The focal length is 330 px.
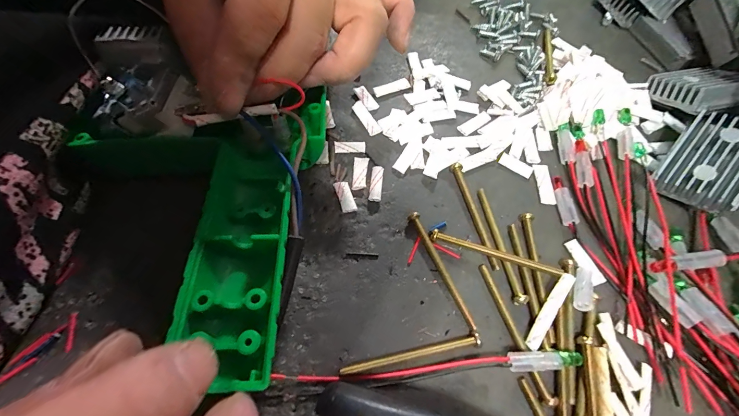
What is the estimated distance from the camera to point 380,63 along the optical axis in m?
0.211

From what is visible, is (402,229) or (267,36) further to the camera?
(402,229)

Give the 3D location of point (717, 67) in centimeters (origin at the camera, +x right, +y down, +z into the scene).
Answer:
(20.2, -8.1, 18.9)

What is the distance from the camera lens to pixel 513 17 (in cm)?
22.3

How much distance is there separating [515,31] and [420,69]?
0.240ft

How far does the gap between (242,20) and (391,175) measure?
0.094 meters

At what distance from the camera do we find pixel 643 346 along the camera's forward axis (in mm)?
133

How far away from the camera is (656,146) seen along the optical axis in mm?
177

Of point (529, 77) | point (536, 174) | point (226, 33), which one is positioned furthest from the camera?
point (529, 77)

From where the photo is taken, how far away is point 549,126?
0.593ft

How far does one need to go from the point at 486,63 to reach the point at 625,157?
0.096 meters

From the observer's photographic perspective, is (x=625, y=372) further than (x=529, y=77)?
No

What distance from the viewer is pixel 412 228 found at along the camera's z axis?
15.7 centimetres

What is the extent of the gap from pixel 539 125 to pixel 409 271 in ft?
0.372

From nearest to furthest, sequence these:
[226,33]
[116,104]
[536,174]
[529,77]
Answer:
[226,33] → [116,104] → [536,174] → [529,77]

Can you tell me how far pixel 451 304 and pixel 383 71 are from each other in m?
0.147

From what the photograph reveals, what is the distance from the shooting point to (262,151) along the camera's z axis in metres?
0.162

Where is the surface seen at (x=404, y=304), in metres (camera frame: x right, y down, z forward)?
(0.015, 0.042, 0.140)

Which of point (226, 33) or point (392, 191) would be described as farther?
point (392, 191)

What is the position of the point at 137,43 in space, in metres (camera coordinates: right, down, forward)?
(-0.108, -0.077, 0.152)

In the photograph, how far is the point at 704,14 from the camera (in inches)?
7.62

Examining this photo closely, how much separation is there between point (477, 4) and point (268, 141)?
0.185 meters

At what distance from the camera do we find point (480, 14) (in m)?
0.230
